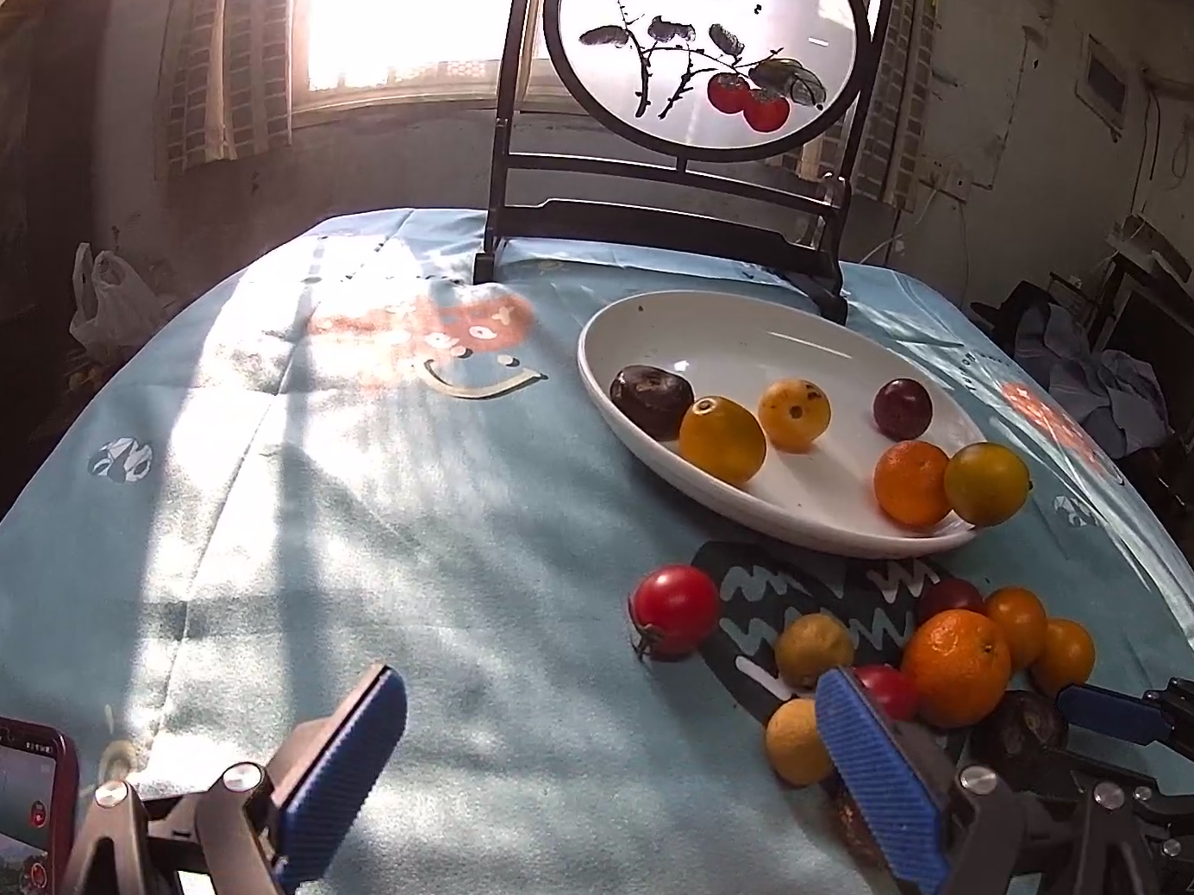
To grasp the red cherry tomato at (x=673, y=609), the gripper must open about 0.030 m.
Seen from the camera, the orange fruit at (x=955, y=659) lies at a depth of 0.152 m.
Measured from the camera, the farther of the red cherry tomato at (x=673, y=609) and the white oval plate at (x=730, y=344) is the white oval plate.
